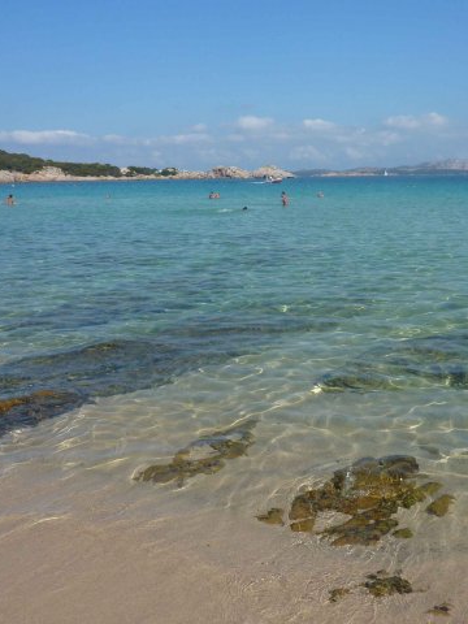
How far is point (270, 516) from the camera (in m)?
5.621
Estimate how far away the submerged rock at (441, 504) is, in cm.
579.3
